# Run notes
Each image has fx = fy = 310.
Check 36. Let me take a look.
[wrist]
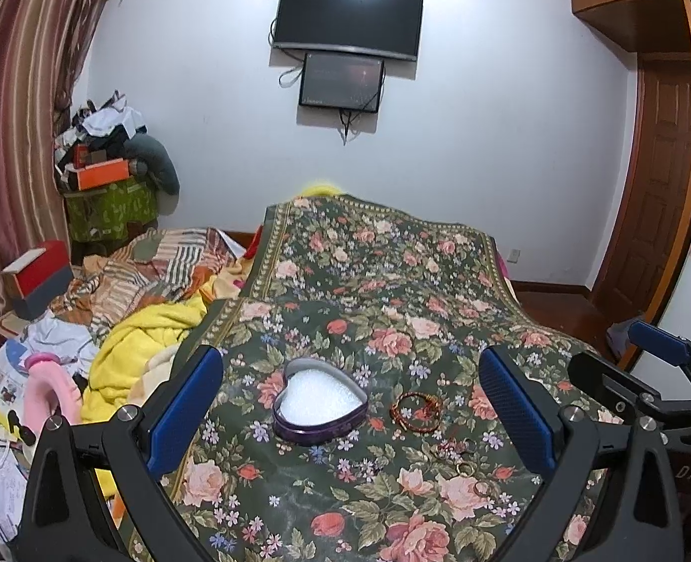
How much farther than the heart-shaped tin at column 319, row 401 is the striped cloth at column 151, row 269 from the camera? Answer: 22.6 in.
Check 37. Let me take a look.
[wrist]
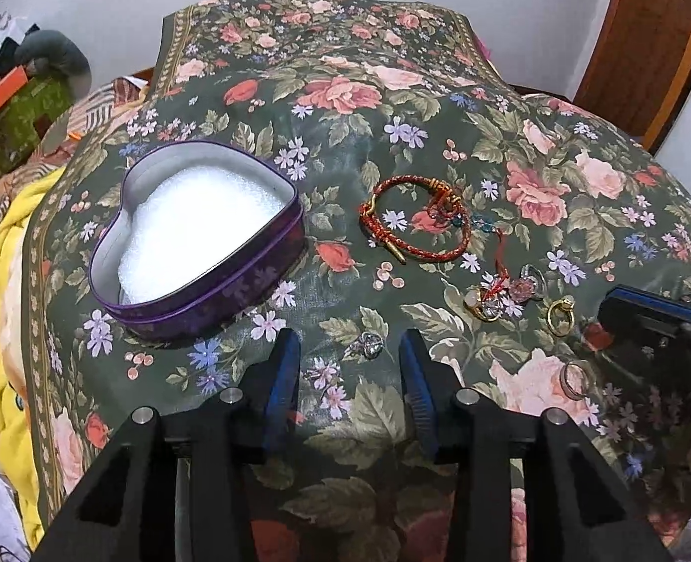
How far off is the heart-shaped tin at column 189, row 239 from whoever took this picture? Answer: 4.7 in.
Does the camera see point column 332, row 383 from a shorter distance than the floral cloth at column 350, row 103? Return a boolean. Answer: True
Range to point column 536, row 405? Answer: 4.3 in.
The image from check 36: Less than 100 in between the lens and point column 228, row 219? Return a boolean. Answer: True
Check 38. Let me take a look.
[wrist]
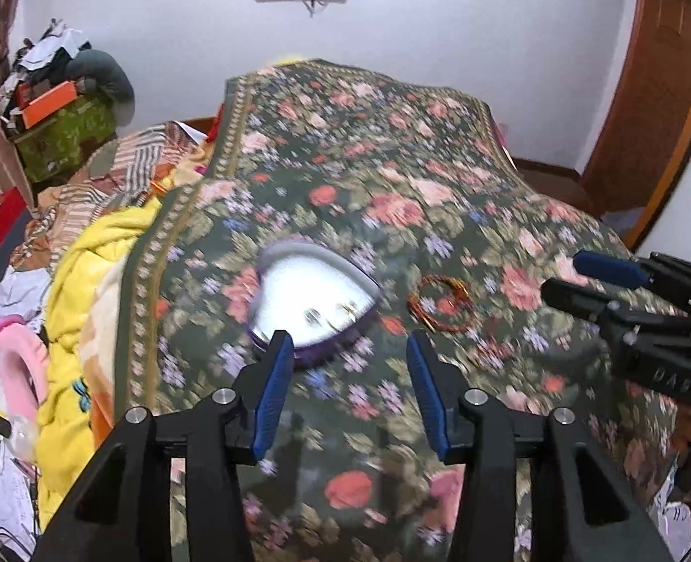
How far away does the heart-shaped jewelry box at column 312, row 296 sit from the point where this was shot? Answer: 8.9 in.
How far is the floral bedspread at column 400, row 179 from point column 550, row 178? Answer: 81.3 in.
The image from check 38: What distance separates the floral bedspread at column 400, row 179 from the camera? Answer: 13.5 in.
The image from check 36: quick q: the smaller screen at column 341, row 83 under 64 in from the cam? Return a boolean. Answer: True
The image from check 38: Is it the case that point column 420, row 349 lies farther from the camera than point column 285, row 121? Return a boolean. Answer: False
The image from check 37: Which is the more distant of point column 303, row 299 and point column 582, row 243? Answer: Point column 582, row 243.
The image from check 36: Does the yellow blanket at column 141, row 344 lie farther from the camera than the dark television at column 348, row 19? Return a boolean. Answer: False
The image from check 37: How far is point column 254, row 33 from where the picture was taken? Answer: 16.5 in.
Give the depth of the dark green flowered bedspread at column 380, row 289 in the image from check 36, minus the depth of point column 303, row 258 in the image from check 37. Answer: 18.0 in.
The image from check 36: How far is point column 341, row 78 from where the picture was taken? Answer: 48.4 in.
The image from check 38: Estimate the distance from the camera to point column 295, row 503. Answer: 5.7 in.
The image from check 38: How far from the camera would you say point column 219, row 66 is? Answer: 43.4 in.
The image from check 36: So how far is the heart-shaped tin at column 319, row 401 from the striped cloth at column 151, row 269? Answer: 33.9 in.
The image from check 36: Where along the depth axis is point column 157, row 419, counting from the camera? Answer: 2.5 in.
